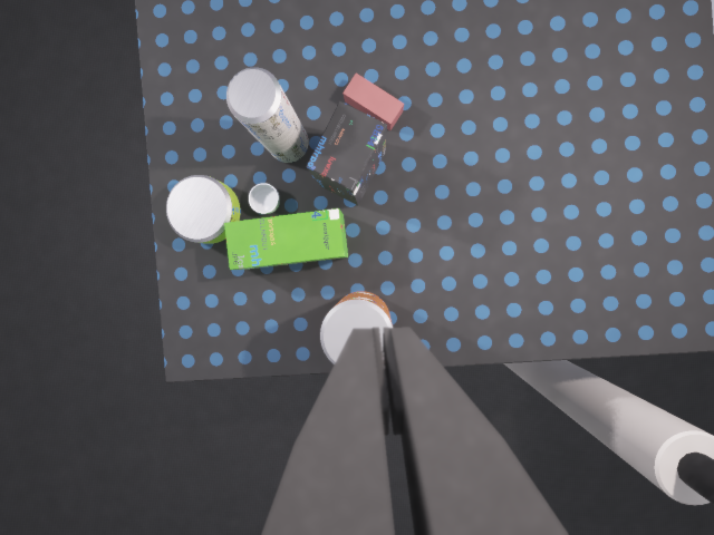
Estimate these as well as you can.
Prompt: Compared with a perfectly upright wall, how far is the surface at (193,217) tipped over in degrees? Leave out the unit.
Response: 90

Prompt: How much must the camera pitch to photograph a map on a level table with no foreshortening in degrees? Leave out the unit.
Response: 4

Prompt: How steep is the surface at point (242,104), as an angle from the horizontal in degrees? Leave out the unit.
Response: 0

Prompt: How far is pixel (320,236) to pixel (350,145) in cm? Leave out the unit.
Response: 10.7

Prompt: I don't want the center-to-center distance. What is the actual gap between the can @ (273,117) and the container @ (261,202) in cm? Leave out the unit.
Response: 3.5

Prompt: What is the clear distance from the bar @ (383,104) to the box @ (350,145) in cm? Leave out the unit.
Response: 2.8

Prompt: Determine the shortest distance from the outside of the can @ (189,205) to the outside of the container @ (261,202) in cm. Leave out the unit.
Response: 1.7

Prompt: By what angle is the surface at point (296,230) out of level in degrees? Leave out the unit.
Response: 0

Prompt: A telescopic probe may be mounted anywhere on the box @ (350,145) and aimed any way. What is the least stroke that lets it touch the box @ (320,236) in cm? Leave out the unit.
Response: 1.9

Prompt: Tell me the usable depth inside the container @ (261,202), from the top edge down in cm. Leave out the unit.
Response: 1.2

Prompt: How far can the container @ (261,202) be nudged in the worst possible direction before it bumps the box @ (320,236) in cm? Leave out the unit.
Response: 1.2

